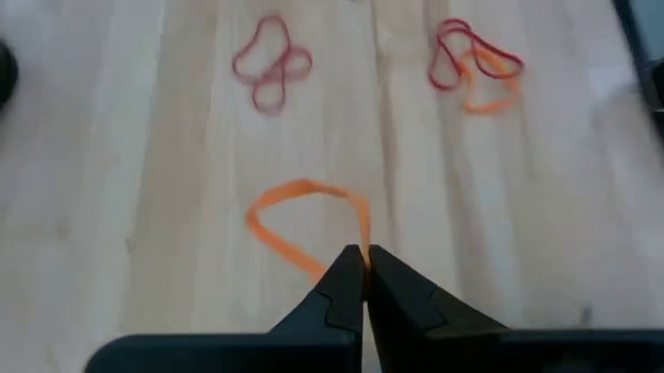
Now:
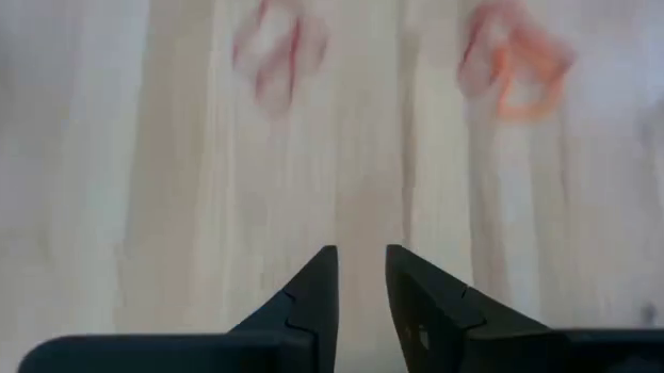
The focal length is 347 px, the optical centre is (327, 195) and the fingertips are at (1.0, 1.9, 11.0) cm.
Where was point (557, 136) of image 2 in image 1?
[520, 130]
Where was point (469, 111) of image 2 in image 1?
[440, 110]
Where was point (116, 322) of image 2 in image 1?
[123, 319]
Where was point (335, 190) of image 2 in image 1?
[325, 183]
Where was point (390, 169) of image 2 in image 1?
[372, 163]
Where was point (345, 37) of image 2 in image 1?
[329, 54]
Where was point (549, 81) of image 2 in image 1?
[507, 84]
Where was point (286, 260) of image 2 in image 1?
[283, 252]
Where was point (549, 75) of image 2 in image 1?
[507, 78]
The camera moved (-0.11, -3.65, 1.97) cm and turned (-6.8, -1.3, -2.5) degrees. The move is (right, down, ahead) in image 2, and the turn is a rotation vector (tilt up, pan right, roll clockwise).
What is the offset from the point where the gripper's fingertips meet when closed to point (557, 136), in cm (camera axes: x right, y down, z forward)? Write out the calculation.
In image 1: (520, 130)
Lens distortion: small
Without the rotation = (520, 130) rotated by (6.8, 1.3, 2.5) degrees = (540, 94)
Shift in y = 94 - 136 = -42 px
Pixels from centre = 94 - 195 = -101 px
Depth = (focal length × move down - pixels from centre × move ahead) / shift = (347 × (-3.65) - (-101) × 1.97) / (-42) = (-1266.55 - (-198.97)) / (-42) = -1067.58 / (-42) = 25.4 cm
Right of the camera ≈ 17.1 cm
Down from the camera ≈ -4.3 cm
From the fingertips = (right, down, depth) - fingertips = (17.1, -4.3, 25.4) - (1.0, 1.9, 11.0) = (16.1, -6.2, 14.4) cm
Would closing now pinch that exact spot? no
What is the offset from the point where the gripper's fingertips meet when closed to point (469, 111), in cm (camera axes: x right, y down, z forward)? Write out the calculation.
In image 1: (440, 110)
Lens distortion: small
Without the rotation = (440, 110) rotated by (6.8, 1.3, 2.5) degrees = (458, 69)
Shift in y = 69 - 111 = -42 px
Pixels from centre = 69 - 195 = -126 px
Depth = (focal length × move down - pixels from centre × move ahead) / shift = (347 × (-3.65) - (-126) × 1.97) / (-42) = (-1266.55 - (-248.22)) / (-42) = -1018.33 / (-42) = 24.2 cm
Right of the camera = (x - centre x) × depth / focal length = (469 - 327) × 24.2 / 347 = 9.9 cm
Down from the camera = (y - centre y) × depth / focal length = (111 - 195) × 24.2 / 347 = -5.9 cm
From the fingertips = (right, down, depth) - fingertips = (9.9, -5.9, 24.2) - (1.0, 1.9, 11.0) = (8.9, -7.8, 13.2) cm
Would closing now pinch that exact spot? no
